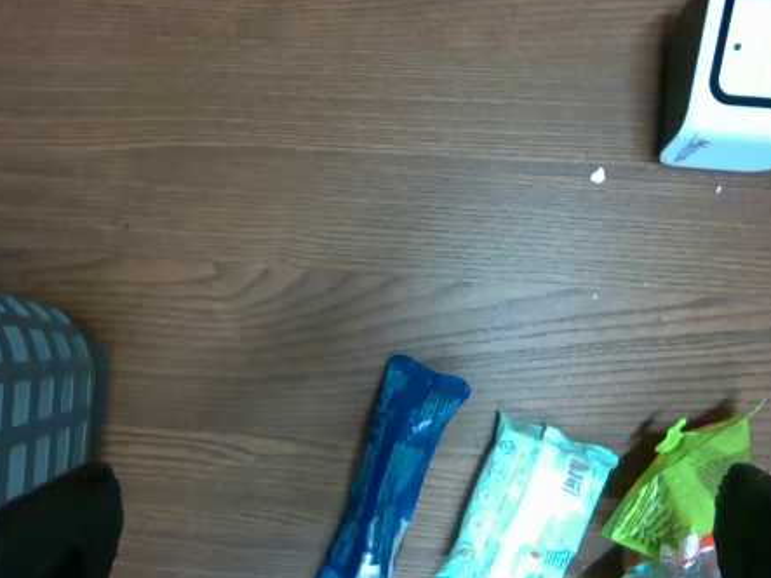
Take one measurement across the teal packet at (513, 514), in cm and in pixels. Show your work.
True size ~ 7.5 cm
Edges: (471, 498), (580, 540)
Size in the image = sqrt((580 - 471)**2 + (540 - 498)**2) = 117 px
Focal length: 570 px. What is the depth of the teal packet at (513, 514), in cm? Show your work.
Depth = focal length * true size / size in the image = 570 * 7.5 / 117 = 36.5 cm
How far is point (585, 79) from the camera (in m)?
0.421
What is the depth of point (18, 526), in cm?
6.9
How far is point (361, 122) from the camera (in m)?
0.423
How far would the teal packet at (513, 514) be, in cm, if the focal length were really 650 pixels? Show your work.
Depth = focal length * true size / size in the image = 650 * 7.5 / 117 = 41.7 cm
